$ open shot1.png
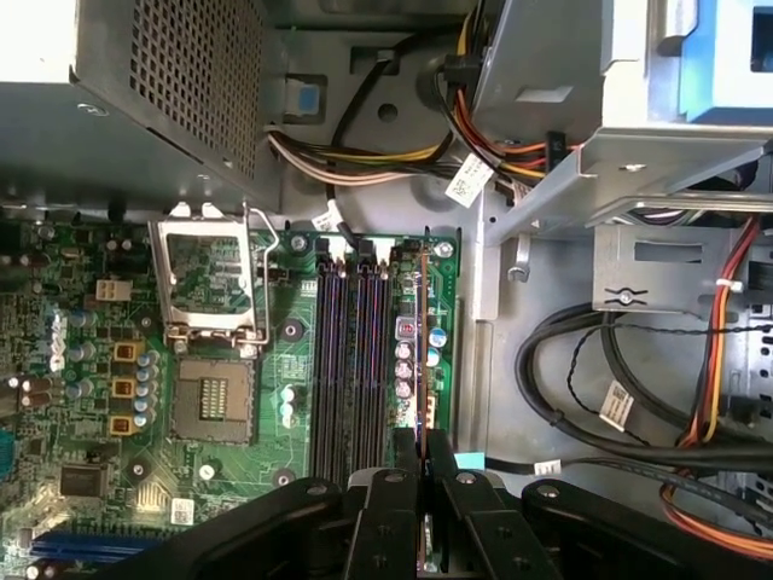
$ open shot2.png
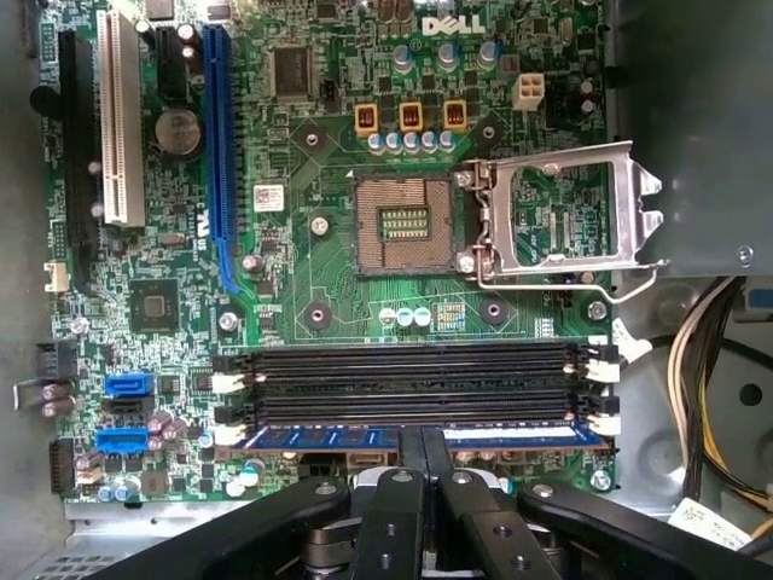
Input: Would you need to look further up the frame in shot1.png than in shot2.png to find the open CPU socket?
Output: No
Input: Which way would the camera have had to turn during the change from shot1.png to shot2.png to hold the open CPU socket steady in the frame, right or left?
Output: Right
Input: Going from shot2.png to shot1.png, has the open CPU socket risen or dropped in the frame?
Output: Dropped
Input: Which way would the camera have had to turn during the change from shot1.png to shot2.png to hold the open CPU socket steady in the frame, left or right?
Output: Right
